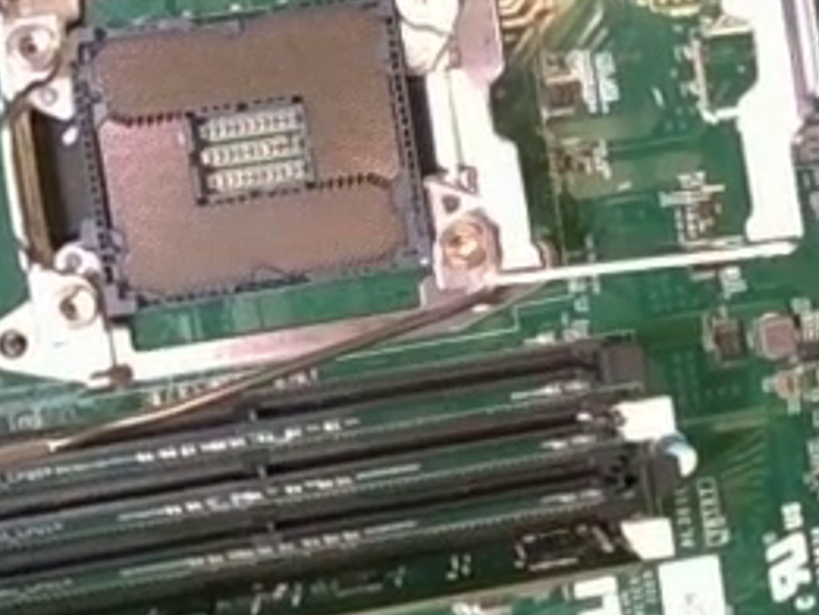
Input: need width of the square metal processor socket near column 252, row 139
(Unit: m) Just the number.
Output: 0.058
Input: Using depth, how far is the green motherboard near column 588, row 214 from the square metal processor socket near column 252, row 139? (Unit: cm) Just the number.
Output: 6.4
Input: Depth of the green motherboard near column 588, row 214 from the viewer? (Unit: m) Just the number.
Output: 0.235
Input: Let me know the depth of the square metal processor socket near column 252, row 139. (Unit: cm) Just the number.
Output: 22.7
